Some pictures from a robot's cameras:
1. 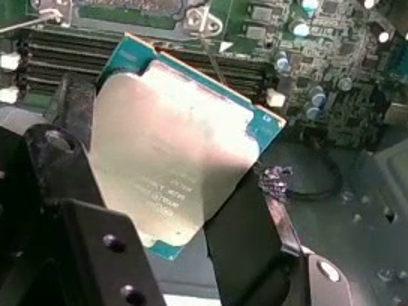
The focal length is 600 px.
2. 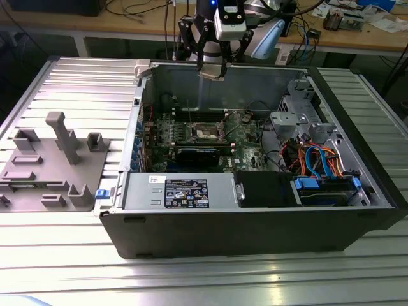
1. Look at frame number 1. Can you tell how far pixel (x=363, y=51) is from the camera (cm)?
34.5 centimeters
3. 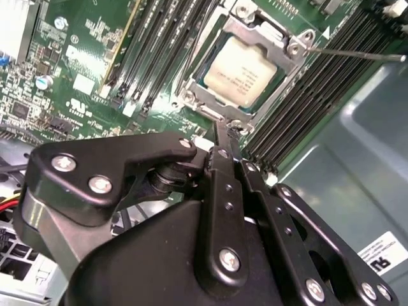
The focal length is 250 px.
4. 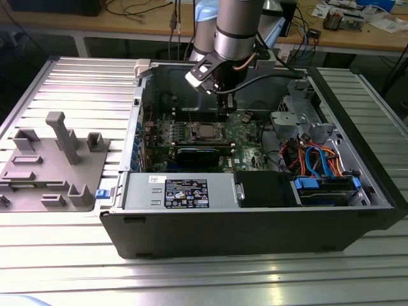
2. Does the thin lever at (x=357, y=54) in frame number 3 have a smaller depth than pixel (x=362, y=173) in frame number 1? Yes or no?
yes
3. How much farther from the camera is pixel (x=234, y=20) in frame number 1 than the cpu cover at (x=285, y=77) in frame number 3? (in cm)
13.9 centimeters
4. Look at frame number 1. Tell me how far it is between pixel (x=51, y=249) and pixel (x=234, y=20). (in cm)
25.9 centimeters
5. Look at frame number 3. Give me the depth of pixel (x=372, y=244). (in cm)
14.2 centimeters
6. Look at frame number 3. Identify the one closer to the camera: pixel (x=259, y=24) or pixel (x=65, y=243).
pixel (x=65, y=243)
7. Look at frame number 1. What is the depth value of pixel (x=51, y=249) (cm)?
8.5 centimeters
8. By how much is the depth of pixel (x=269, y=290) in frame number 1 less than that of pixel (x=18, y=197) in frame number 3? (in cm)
7.3 centimeters
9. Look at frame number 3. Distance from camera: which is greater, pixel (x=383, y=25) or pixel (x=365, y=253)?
pixel (x=383, y=25)
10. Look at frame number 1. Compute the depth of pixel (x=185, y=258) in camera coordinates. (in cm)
26.5 centimeters
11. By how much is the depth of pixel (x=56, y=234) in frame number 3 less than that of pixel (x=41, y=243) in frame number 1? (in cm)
2.5 centimeters
